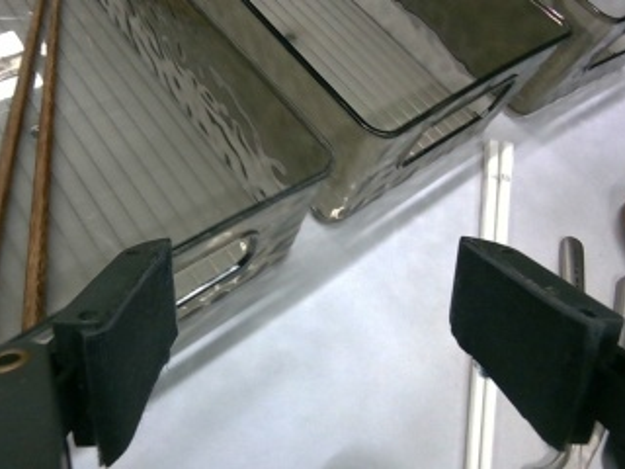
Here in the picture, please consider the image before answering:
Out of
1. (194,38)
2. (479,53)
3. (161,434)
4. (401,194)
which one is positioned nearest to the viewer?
(161,434)

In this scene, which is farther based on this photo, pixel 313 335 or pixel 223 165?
pixel 223 165

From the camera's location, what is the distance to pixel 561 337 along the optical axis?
0.243ft

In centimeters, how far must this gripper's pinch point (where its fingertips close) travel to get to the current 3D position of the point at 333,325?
10.0

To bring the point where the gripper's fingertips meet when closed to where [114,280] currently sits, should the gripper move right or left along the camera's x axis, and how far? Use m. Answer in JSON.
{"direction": "left", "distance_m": 0.038}

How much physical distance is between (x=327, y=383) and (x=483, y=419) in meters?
0.076

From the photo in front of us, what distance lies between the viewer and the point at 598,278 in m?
0.259

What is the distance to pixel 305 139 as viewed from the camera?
0.162 m

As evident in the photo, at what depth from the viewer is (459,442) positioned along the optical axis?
19.6 cm

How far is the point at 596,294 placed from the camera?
9.96 inches

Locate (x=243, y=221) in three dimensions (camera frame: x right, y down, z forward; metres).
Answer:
(-0.023, -0.004, 0.136)

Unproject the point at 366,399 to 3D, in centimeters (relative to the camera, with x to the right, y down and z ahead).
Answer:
(2.4, 7.5, 19.4)

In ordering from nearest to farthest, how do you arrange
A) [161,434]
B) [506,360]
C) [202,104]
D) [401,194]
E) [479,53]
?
[506,360]
[161,434]
[202,104]
[401,194]
[479,53]

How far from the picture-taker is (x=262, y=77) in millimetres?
168

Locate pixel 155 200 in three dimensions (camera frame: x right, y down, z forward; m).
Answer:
(-0.081, -0.018, 0.212)

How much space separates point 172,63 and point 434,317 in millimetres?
193

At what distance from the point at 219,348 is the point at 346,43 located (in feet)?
0.752

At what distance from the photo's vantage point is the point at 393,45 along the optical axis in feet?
1.035

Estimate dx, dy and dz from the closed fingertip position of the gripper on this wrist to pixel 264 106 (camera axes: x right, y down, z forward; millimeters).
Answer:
(-21, -60, 60)

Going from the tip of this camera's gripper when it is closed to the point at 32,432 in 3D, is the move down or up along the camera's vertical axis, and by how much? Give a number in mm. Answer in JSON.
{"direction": "down", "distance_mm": 16}

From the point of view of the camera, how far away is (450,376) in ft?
0.687

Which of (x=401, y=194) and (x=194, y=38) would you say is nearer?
(x=194, y=38)

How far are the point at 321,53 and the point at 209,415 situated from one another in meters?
0.238

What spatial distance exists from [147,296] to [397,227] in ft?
0.596

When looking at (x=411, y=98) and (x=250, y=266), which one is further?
(x=411, y=98)

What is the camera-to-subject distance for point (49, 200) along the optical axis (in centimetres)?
19.8

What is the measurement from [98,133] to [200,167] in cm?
5.8
